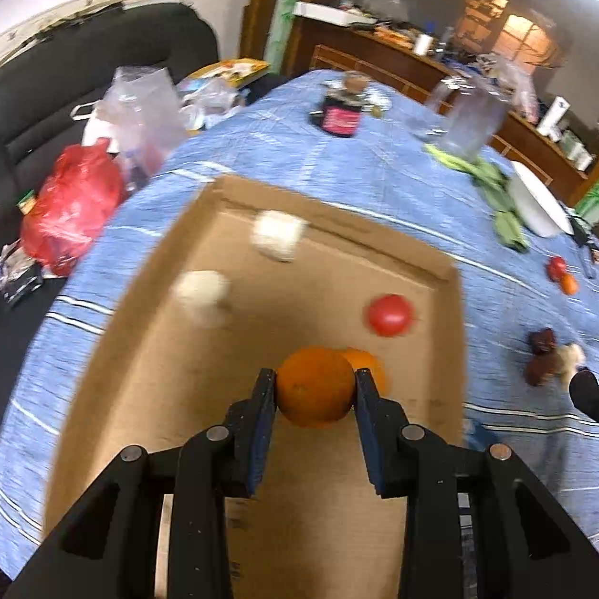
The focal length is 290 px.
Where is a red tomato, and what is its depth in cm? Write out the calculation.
Pixel: (389, 314)
Edges: (363, 315), (415, 315)
Size in the image = 415 - 363 = 52 px
Actual size ≈ 3.6 cm
Depth = focal length * actual size / size in the image = 290 * 3.6 / 52 = 20.1 cm
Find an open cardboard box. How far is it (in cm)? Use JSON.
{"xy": [135, 361], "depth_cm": 15.1}
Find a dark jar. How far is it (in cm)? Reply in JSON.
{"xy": [341, 115], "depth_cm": 31.0}
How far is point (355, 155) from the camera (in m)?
0.30
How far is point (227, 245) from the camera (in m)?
0.21
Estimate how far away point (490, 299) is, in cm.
24.9
